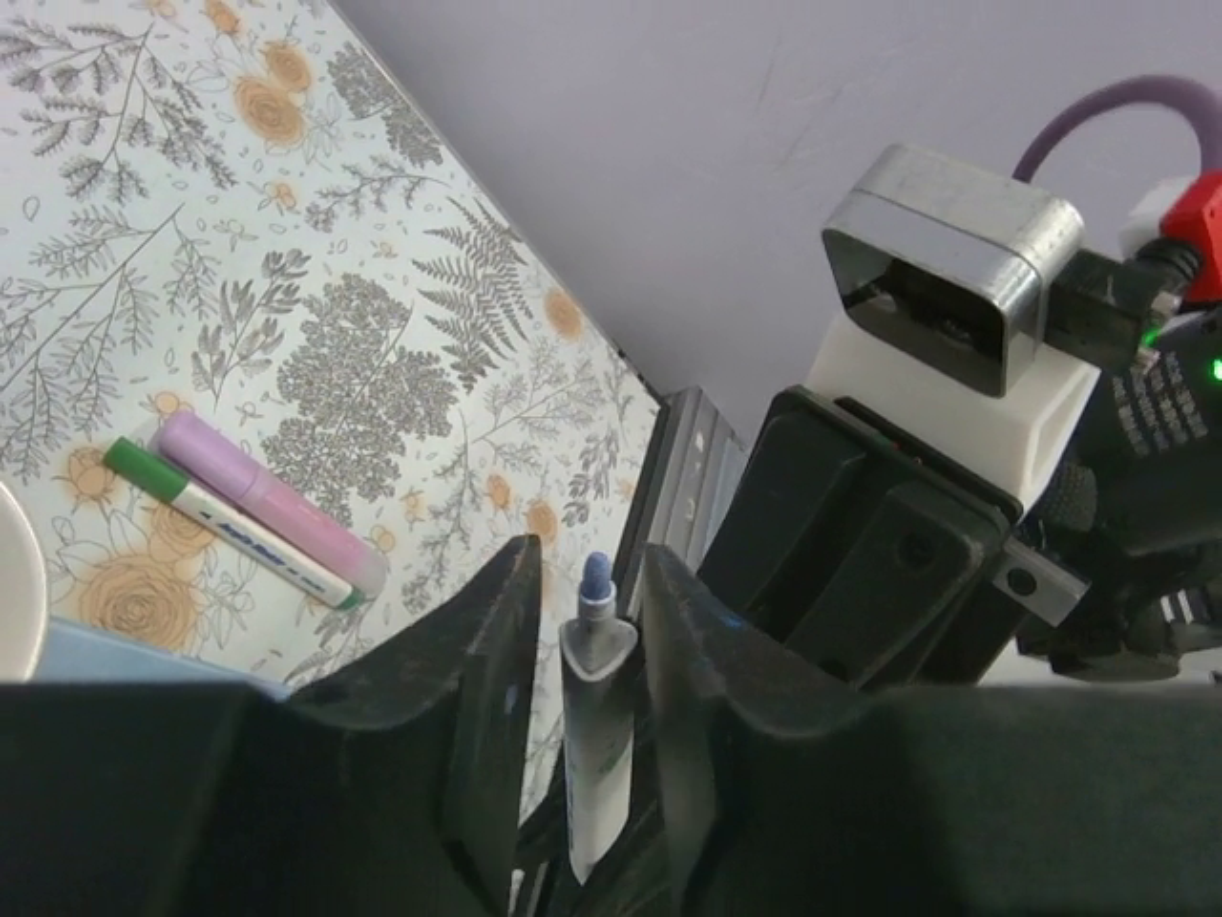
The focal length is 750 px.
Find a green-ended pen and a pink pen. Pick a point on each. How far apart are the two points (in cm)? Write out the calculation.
Green-ended pen: at (149, 472), depth ≈ 29.8 cm
Pink pen: at (188, 440), depth ≈ 30.3 cm
Gap across the image ≈ 1.8 cm
Depth gap = 30.3 − 29.8 = 0.5 cm
Total distance = √(gap across the image² + depth gap²) = √(1.8² + 0.5²) = 1.9 cm
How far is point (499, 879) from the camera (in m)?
0.09
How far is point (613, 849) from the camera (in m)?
0.16
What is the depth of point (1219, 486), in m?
0.18
